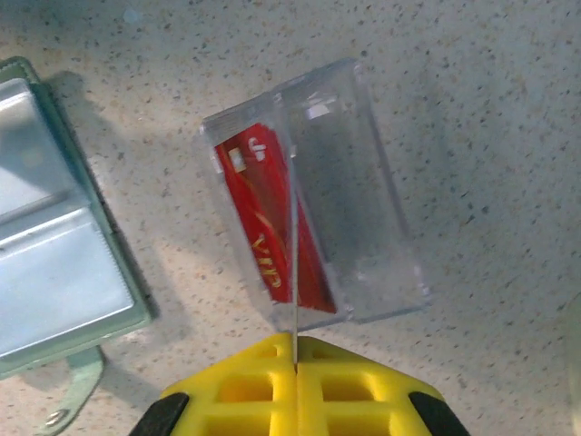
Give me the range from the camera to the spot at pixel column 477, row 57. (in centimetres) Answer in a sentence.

From where the picture was taken, the spot at pixel column 477, row 57 is about 18.7 centimetres away.

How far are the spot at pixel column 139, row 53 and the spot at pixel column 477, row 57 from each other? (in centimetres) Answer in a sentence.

The direct distance between the spot at pixel column 139, row 53 and the spot at pixel column 477, row 57 works out to 18.0 centimetres.

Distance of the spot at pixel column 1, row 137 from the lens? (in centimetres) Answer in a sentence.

In camera coordinates, the spot at pixel column 1, row 137 has a depth of 18.5 centimetres.

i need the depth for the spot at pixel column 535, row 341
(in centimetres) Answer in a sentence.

The spot at pixel column 535, row 341 is at a depth of 21.4 centimetres.

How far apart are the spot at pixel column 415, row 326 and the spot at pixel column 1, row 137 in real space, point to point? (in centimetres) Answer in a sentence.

A string stretched from the spot at pixel column 415, row 326 to the spot at pixel column 1, row 137 would measure 25.2 centimetres.

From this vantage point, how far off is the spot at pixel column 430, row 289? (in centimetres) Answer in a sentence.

The camera's distance to the spot at pixel column 430, row 289 comes out to 20.8 centimetres.

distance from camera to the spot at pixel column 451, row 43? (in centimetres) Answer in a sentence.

The spot at pixel column 451, row 43 is at a depth of 18.6 centimetres.

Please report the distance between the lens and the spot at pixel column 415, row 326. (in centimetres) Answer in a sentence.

In this image, the depth of the spot at pixel column 415, row 326 is roughly 21.2 centimetres.

